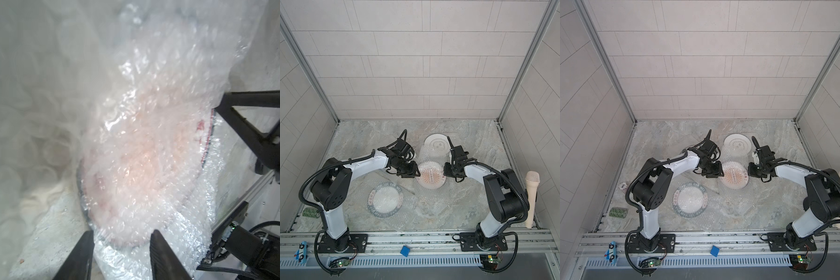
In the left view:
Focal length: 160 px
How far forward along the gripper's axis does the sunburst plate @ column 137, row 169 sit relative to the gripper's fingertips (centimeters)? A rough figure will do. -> 5 centimeters
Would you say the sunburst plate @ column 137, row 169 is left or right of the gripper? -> right
